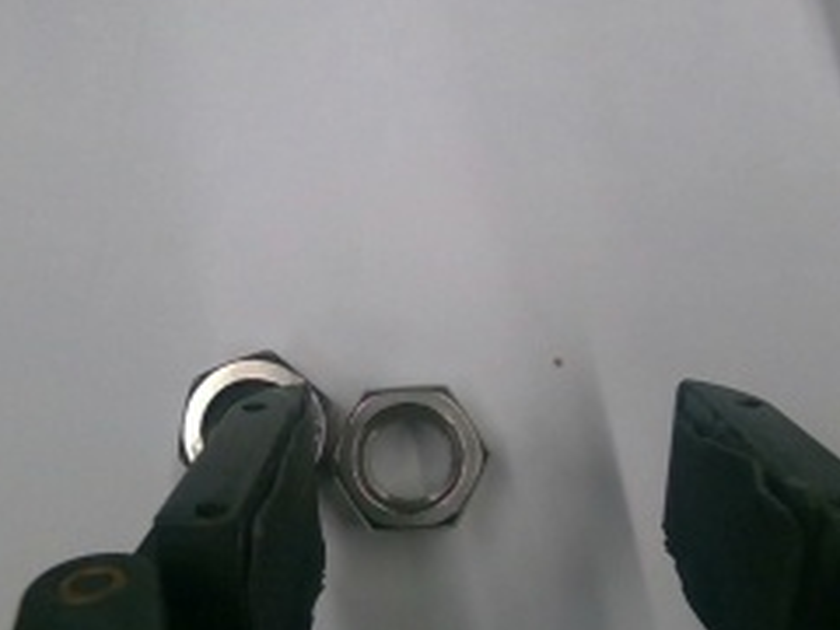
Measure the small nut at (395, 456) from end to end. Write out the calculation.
Real size: about 2.2 cm
Edges: (337, 456), (488, 456)
Size in pixels = 488 - 337 = 151 px
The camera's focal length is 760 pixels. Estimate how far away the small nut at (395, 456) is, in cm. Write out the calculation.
Distance from the camera = focal length * real size / size in pixels = 760 * 2.2 / 151 = 11.1 cm
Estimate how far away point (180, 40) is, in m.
0.126
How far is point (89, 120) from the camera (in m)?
0.125
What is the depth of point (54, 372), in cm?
12.2
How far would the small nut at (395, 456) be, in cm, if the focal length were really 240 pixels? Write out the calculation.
Distance from the camera = focal length * real size / size in pixels = 240 * 2.2 / 151 = 3.5 cm
